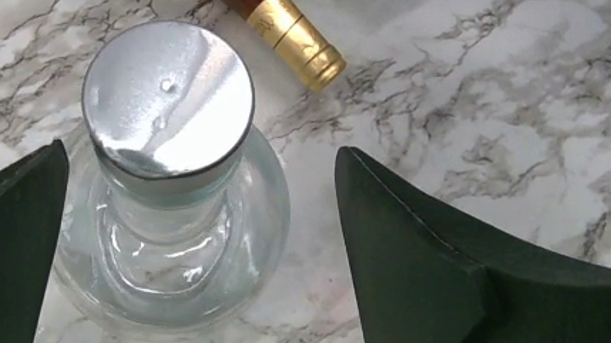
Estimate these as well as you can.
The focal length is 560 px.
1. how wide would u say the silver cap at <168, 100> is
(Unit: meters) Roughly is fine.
The silver cap at <168, 100>: about 0.03 m.
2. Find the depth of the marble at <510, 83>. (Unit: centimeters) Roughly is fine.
40 cm.
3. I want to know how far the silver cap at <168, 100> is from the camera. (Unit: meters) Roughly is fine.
Roughly 0.10 m.
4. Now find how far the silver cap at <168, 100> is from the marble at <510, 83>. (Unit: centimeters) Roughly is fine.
My estimate is 36 cm.
